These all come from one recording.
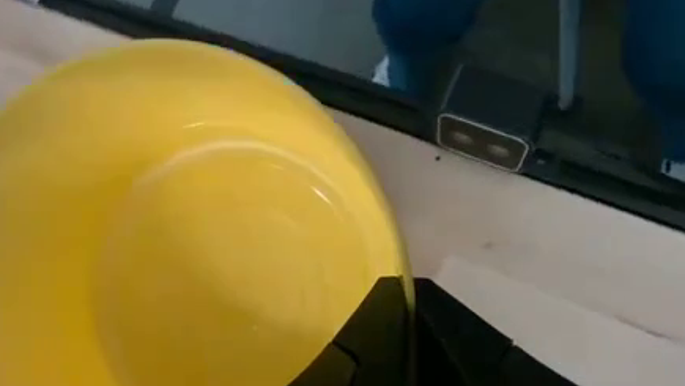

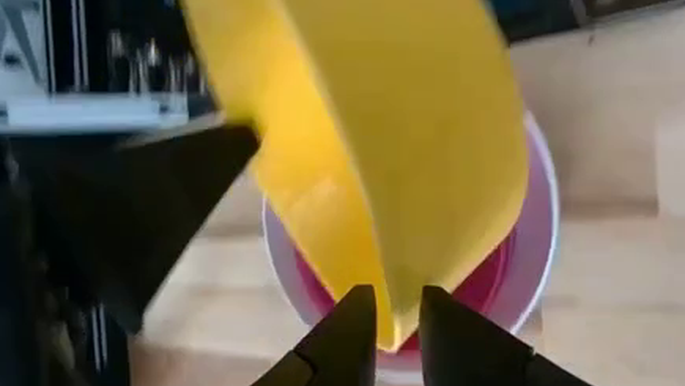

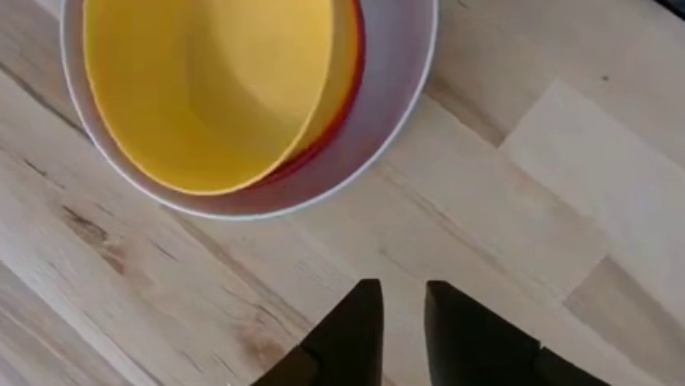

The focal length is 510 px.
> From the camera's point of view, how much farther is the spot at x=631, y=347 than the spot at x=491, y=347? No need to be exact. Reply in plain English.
The distance from the camera to the spot at x=631, y=347 exceeds that to the spot at x=491, y=347 by 16 cm.
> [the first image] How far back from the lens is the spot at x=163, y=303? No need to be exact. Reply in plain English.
Along the camera's viewing axis, the spot at x=163, y=303 is 15 cm out.
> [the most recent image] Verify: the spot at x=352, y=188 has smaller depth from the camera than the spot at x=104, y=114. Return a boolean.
false
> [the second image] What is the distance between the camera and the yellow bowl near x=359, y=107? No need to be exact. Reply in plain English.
The yellow bowl near x=359, y=107 lies at roughly 9 cm from the camera.
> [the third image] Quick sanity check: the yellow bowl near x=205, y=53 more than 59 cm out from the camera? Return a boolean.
false
